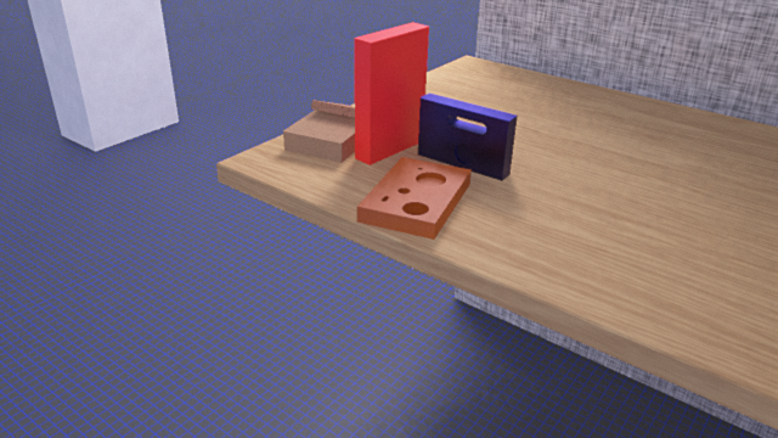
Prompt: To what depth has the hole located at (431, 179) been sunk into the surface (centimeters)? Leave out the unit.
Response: 0.8

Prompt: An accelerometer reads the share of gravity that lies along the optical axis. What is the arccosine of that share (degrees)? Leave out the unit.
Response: 59

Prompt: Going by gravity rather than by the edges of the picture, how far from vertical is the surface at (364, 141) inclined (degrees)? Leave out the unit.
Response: 0

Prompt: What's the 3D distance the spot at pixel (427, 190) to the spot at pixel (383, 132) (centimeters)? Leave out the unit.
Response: 13.7

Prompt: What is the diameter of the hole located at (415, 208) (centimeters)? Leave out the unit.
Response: 3.1

